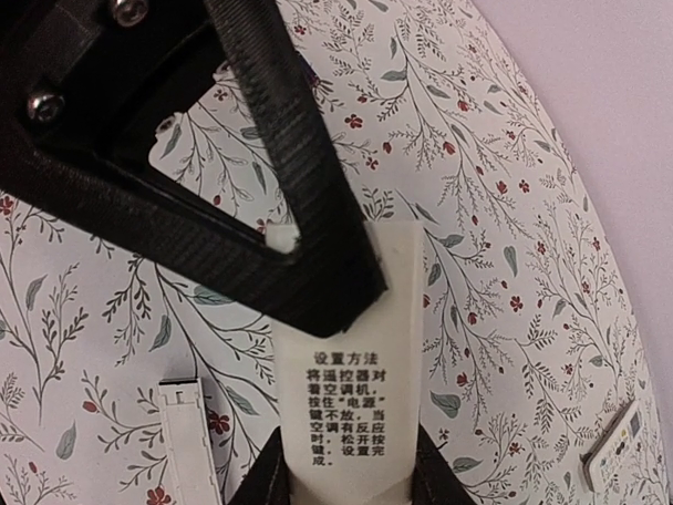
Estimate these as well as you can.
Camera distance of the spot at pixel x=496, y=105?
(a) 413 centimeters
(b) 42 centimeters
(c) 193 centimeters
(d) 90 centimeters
b
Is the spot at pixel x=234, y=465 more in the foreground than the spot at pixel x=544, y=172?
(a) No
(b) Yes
b
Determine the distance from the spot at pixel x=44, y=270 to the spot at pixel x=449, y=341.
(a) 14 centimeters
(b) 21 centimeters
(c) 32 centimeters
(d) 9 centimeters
c
